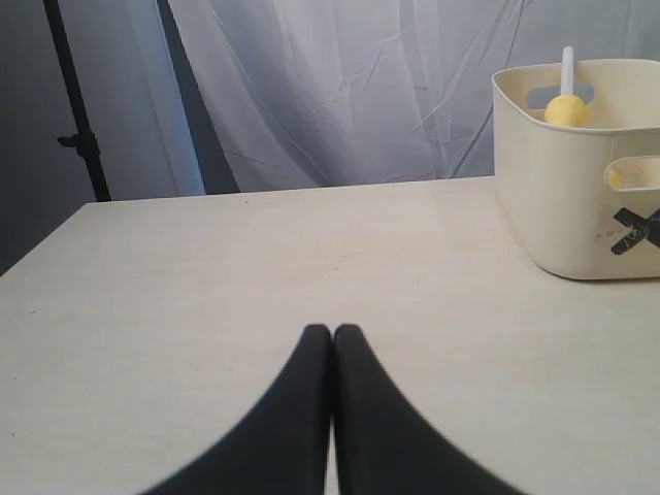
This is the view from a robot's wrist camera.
(1) Would you say pixel (535, 252) lies more than 0.9 meters from where the camera is? Write 1 for yes and 0 for no.
Solution: 0
(2) Can you tell me whether pixel (497, 447) or the dark stand seen at (77, 102) is closer to the camera?
Solution: Pixel (497, 447) is closer.
(3) Estimate the camera's range to pixel (347, 142).
Solution: 0.873 meters.
(4) Which is the far one, pixel (55, 430) or pixel (311, 66)?
Solution: Pixel (311, 66) is the farther one.
(5) Identify whichever of pixel (152, 191) and pixel (578, 391) lies farther from the camera.
Solution: I'd go with pixel (152, 191).
